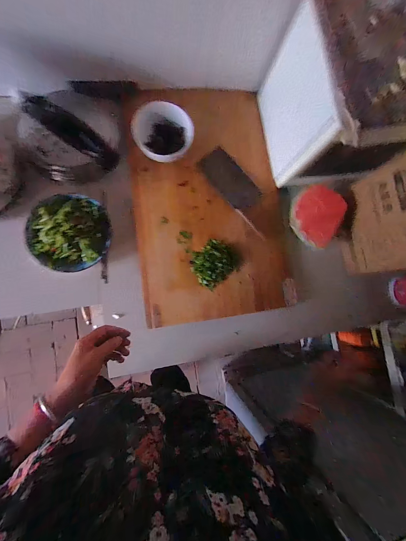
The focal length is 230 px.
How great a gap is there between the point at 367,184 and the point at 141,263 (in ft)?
2.06

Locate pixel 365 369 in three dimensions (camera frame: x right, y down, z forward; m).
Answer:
(0.592, 0.362, 0.847)

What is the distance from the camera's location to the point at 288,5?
53.6cm

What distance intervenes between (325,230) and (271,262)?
0.553ft

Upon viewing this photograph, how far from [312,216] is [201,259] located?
0.34m

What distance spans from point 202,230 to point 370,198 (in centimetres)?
45.0

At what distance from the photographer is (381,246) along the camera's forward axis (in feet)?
1.97

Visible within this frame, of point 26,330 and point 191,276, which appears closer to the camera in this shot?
point 191,276

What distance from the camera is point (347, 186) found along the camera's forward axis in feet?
2.17

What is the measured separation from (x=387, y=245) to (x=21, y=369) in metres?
1.65

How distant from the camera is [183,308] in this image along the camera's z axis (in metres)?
0.63

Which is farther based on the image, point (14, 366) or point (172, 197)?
point (14, 366)

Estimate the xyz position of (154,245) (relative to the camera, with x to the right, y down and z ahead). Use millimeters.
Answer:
(-130, -67, 617)

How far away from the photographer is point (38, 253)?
58.1cm

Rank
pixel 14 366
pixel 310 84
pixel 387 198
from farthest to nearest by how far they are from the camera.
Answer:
pixel 14 366 → pixel 387 198 → pixel 310 84

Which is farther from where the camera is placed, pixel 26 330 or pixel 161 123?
pixel 26 330

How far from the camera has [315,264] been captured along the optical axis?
654mm

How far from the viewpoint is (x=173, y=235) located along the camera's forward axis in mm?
634

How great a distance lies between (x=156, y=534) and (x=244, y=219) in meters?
0.62

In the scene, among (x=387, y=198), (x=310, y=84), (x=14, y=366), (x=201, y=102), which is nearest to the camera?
(x=310, y=84)

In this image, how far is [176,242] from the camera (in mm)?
631

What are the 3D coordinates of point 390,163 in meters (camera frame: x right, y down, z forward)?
(0.439, -0.250, 0.542)

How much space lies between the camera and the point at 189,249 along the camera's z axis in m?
0.63
